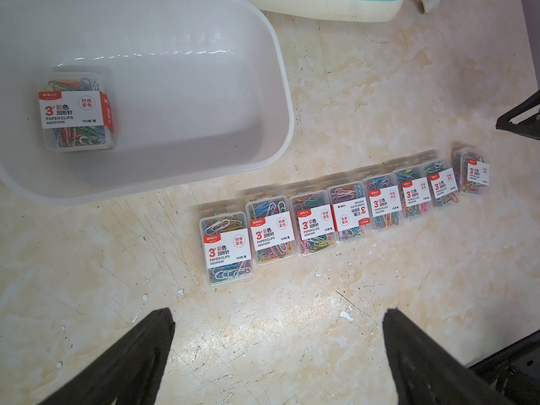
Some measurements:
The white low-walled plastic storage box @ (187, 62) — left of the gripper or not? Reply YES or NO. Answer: YES
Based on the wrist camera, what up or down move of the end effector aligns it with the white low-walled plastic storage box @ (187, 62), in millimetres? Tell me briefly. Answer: A correction of 98 millimeters up.
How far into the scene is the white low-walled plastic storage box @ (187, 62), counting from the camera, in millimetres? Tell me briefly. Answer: 263 millimeters, roughly.
